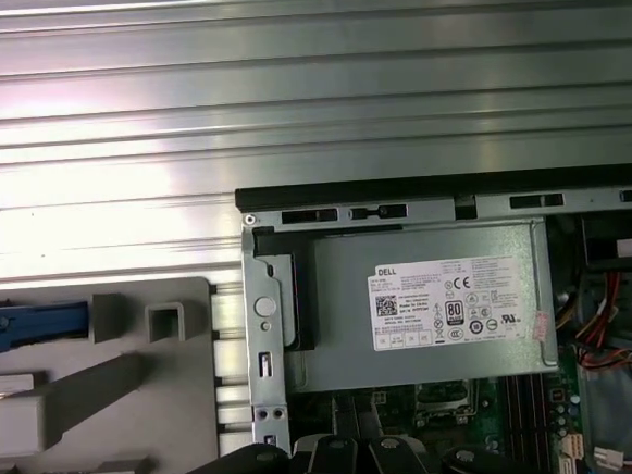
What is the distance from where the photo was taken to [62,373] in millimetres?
360

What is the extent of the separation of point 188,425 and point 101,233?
182mm

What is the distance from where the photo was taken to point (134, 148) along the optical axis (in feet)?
1.263

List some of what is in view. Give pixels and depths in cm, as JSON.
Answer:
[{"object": "grey holder", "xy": [121, 388], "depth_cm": 32.8}, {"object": "ribbed metal table", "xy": [306, 94], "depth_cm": 38.8}, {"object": "computer case", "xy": [263, 345], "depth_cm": 19.8}]

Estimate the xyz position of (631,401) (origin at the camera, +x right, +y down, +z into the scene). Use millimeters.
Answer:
(273, 142, 357)

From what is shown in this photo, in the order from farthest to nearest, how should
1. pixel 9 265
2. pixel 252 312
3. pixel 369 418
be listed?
pixel 9 265 > pixel 252 312 > pixel 369 418

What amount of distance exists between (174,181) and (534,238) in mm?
293

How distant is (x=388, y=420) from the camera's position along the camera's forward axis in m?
0.341

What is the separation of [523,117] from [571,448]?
283mm

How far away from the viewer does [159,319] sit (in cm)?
33.7

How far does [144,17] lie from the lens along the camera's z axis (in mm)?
395

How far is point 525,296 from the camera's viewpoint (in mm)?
214

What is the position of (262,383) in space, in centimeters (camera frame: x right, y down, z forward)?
(-2.5, 6.8, 19.7)

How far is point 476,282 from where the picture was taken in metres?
0.214

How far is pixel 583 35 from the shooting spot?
0.391m

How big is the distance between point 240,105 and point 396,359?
0.891 feet

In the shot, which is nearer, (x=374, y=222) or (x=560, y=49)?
(x=374, y=222)

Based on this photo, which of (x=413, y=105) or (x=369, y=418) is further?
(x=413, y=105)
